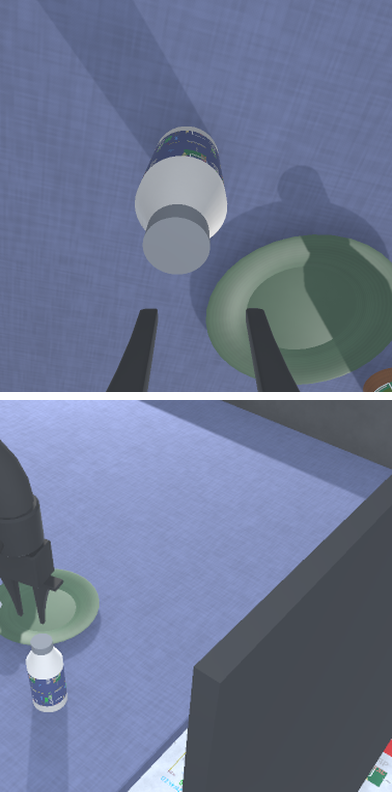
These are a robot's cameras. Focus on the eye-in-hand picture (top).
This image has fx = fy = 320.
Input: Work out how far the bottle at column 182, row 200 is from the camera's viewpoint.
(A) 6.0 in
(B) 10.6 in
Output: (A)
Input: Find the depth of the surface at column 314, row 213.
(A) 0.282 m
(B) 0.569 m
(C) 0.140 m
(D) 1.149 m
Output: (A)
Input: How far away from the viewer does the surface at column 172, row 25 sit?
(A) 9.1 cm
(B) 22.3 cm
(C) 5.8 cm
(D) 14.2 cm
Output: (B)
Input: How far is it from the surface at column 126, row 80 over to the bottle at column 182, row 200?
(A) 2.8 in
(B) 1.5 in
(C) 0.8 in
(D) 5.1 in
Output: (D)
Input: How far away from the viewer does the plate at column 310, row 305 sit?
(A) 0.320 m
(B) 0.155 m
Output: (A)
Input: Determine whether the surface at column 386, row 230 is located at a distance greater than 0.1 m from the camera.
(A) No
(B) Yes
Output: (B)
